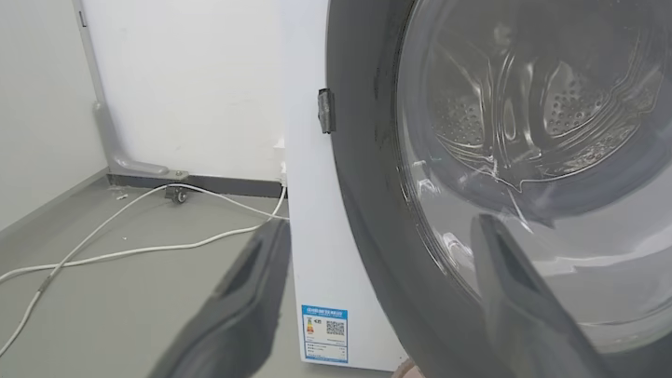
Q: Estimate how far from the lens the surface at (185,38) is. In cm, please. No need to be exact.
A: Close to 114 cm.
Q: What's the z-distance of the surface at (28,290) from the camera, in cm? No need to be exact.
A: Its depth is about 99 cm.
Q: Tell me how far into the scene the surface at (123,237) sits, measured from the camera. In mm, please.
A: Roughly 1155 mm.
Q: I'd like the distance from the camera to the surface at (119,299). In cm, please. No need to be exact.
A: It's about 95 cm away.
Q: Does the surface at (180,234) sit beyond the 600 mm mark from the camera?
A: Yes
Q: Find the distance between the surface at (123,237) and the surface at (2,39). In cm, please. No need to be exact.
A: approx 47 cm
